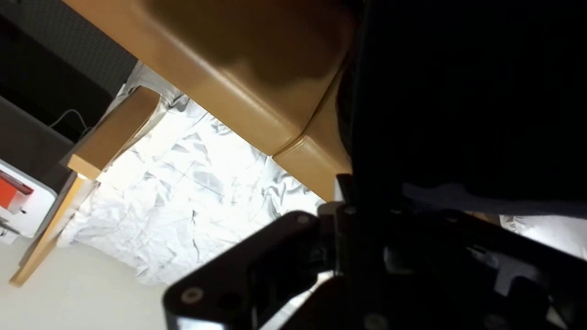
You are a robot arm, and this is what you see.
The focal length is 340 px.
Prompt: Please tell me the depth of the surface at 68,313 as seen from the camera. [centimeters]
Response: Approximately 173.9 centimeters.

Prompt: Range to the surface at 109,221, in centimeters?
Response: That's 156.2 centimeters.

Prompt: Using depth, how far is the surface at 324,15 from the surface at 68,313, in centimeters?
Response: ~192.6 centimeters

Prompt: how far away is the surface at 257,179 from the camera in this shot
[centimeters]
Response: Somewhere near 108.1 centimeters.

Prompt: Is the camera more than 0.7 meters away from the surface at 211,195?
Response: yes

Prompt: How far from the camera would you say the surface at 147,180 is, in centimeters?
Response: About 122.1 centimeters.

